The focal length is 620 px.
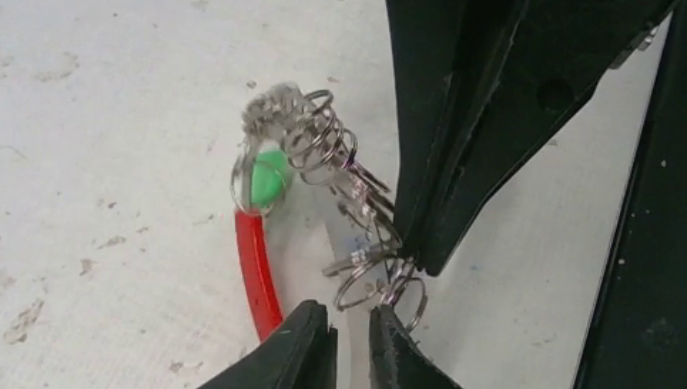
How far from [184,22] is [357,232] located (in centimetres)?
22.1

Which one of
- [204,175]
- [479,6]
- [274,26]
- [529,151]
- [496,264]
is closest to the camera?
[479,6]

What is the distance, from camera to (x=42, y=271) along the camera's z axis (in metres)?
0.283

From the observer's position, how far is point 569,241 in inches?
10.46

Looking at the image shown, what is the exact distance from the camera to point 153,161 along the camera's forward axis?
0.311 meters

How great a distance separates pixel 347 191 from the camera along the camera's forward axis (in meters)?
0.199

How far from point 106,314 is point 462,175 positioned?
181 mm

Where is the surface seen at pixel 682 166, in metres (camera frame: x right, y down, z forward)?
(0.157, -0.013, 0.280)

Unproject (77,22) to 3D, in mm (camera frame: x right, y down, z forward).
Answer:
(-154, -100, 373)

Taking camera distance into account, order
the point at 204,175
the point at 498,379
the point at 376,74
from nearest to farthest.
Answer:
the point at 498,379
the point at 204,175
the point at 376,74

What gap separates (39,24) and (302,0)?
0.155 meters

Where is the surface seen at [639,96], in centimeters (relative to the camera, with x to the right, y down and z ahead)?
(14.7, -4.9, 30.5)

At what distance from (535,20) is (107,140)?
255 millimetres

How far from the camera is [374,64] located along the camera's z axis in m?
0.331

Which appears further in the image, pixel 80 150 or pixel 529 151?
pixel 80 150

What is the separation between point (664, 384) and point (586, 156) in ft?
0.362

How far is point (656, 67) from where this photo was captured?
0.314 metres

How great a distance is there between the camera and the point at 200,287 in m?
0.271

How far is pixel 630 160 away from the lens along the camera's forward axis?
285 millimetres

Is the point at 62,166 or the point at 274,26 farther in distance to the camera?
the point at 274,26

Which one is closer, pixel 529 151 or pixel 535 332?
pixel 529 151

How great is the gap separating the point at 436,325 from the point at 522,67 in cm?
14.3

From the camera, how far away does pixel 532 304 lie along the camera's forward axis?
9.91 inches
